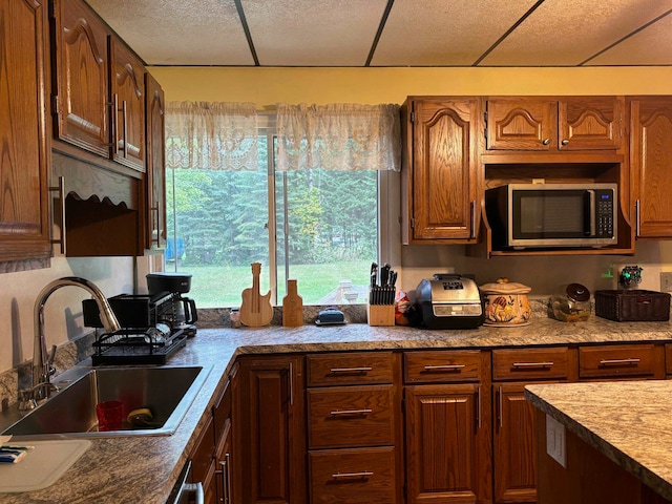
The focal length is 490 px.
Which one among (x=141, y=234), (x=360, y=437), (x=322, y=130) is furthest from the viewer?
(x=322, y=130)

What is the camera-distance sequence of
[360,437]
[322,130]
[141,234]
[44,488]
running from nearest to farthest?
[44,488] → [141,234] → [360,437] → [322,130]

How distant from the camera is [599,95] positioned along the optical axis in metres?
2.87

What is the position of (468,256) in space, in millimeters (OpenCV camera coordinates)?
(799, 28, 2934)

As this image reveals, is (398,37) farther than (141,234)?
Yes

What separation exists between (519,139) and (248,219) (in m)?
1.60

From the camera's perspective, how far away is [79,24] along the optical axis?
54.3 inches

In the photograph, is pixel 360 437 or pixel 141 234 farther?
pixel 360 437

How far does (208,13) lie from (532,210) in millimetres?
1857

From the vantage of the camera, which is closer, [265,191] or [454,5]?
[454,5]

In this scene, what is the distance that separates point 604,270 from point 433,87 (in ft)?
5.04

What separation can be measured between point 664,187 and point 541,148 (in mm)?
712

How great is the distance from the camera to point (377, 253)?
9.80ft

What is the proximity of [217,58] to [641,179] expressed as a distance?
95.6 inches

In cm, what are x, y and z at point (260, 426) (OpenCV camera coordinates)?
(-36, 84, 235)

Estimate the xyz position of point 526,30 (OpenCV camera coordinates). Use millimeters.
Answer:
(951, -1103, 2436)

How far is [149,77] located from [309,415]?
1689 mm

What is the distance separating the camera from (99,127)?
150 centimetres

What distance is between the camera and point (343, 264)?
2971 mm

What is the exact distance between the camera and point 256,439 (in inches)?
92.3

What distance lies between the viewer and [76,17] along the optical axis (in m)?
1.36

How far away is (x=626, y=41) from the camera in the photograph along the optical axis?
259cm

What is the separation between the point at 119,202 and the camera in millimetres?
1751
